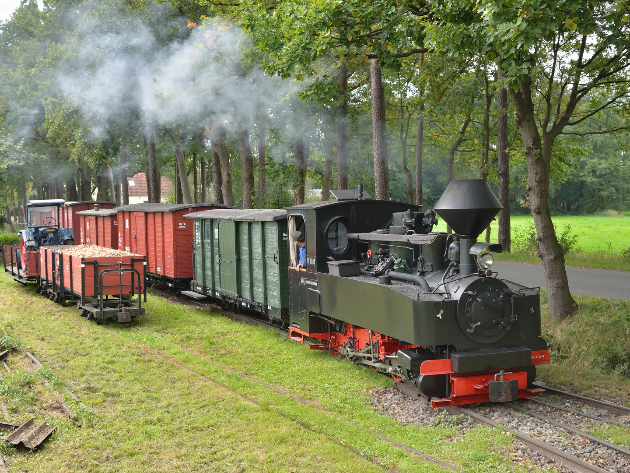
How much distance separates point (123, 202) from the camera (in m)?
31.4

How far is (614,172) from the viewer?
50781mm

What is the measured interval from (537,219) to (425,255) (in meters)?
3.95

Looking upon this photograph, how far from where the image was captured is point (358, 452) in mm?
5428

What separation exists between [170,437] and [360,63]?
13.1m

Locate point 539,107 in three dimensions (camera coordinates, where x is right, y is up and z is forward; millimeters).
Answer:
(9653, 5537, 22584)

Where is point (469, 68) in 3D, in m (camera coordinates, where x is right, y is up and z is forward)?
(6.28, 6.83, 21.36)

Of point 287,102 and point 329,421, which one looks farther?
point 287,102

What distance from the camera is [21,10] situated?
38465 millimetres

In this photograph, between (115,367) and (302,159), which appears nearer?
(115,367)

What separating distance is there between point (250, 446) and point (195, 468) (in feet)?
2.16

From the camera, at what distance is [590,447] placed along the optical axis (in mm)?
5303

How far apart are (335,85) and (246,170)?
40.1ft

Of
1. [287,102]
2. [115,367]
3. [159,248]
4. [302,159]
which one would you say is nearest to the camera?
[115,367]

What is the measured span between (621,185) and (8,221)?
52282 millimetres

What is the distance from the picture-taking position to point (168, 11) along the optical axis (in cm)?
2300

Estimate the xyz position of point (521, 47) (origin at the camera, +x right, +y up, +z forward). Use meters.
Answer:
(2.92, 2.66, 7.43)

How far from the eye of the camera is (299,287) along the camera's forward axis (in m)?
9.33

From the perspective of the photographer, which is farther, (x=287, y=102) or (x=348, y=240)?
(x=287, y=102)

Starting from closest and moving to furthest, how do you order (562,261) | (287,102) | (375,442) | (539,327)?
(375,442), (539,327), (562,261), (287,102)

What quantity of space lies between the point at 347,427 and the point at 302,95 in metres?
6.60

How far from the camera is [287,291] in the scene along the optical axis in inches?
398

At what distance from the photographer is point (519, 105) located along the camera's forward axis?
9.76 meters
